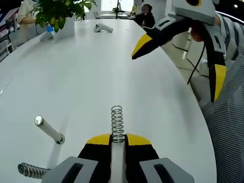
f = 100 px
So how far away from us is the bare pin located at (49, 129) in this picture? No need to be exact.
9 cm from the camera.

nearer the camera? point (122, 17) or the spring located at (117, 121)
the spring located at (117, 121)

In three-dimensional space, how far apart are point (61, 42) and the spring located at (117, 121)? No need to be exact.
roughly 49 cm

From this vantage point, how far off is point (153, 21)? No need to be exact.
Approximately 199 cm.

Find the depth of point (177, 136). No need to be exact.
13 cm or so.

